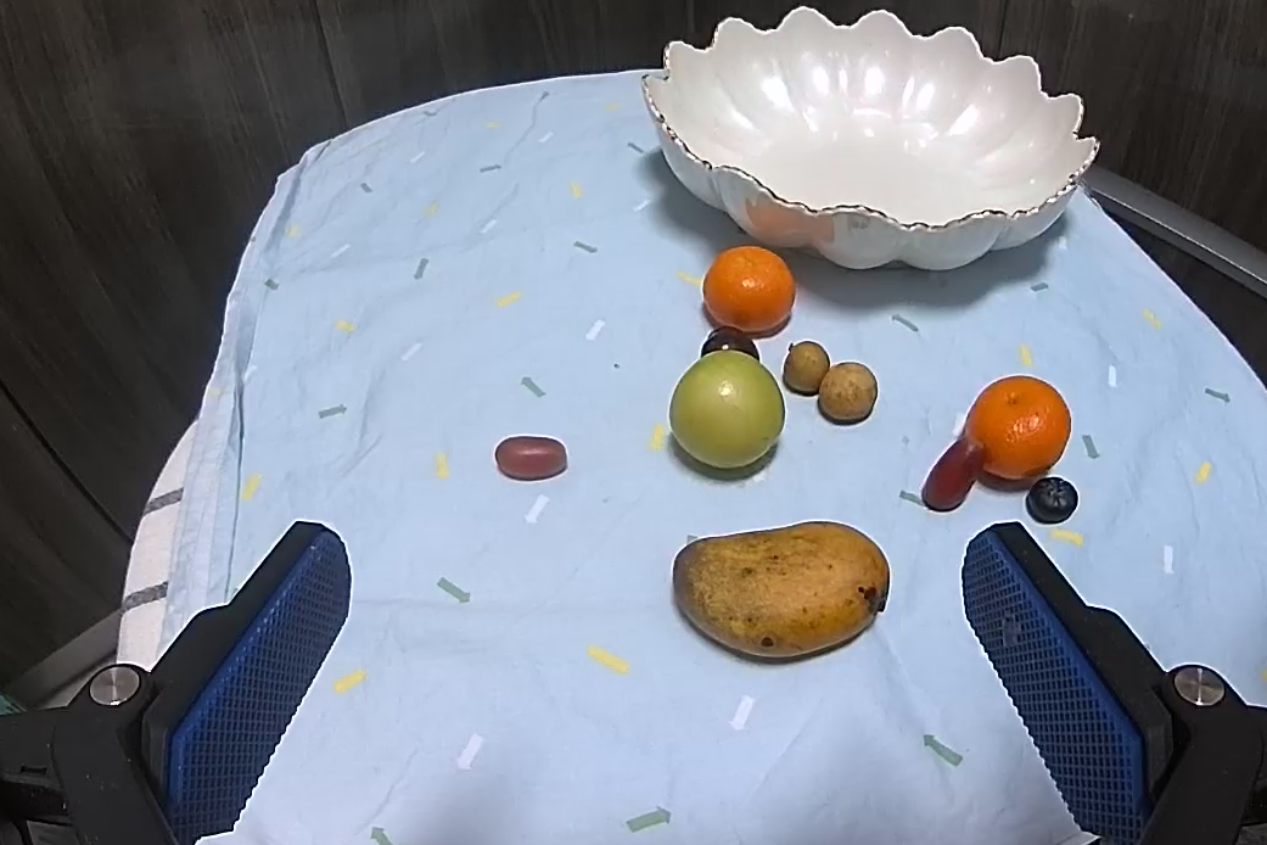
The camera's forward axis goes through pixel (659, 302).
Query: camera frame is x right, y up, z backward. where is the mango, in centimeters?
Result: [5.0, -9.2, -23.5]
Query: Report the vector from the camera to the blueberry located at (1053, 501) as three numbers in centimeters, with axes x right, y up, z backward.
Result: [16.6, -7.8, -27.4]
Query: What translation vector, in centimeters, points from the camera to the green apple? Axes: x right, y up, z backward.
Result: [2.9, -3.7, -29.2]
